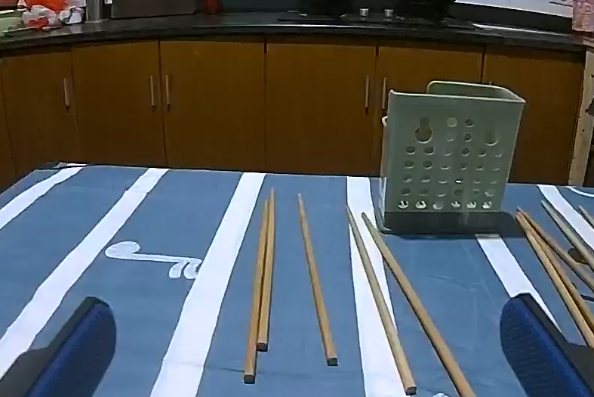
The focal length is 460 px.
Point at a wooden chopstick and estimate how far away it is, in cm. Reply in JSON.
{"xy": [461, 384], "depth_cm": 25.8}
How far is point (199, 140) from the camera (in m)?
1.64
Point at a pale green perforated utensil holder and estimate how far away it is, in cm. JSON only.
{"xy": [453, 134], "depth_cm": 41.6}
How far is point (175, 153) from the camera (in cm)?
166.3
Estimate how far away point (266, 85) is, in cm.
156.1
